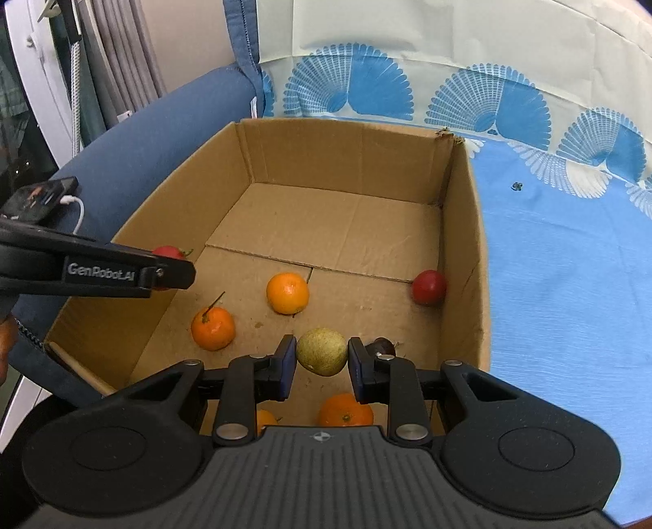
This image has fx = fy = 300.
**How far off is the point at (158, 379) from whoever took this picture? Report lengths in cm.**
7.8

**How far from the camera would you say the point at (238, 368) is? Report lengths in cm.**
8.8

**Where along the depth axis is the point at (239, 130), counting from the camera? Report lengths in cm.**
36.4

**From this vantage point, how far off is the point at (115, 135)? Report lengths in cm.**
35.3

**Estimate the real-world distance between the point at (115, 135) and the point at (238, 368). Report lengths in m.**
0.462

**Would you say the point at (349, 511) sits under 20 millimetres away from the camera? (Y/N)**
N

